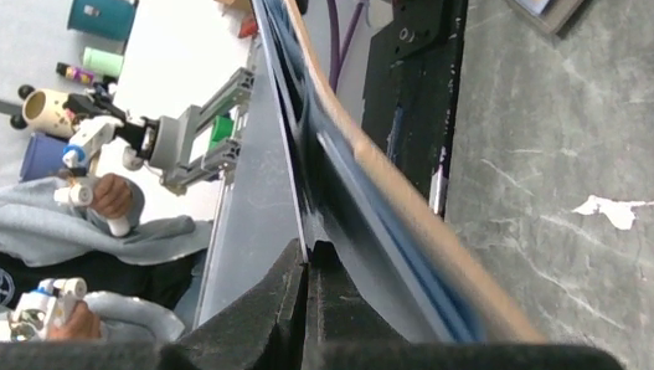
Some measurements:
So how far away from us is point (122, 306) in this picture, in cm? No need to be exact. Approx. 107 cm
Give the depth of point (303, 271) relative to the camera. Give it in cm. No need to be exact. Approx. 12 cm
Report the depth value at point (485, 54). Give it in cm. No need to be exact. Approx. 37 cm
what is distance of point (72, 68) to the camera
Give it in cm. No need to be exact. Approx. 259 cm
Who's farther from the camera here, point (129, 364) or point (461, 3)? Point (461, 3)
Need depth of point (508, 119) from the camera. Give it in cm. No need to be exact. Approx. 33 cm
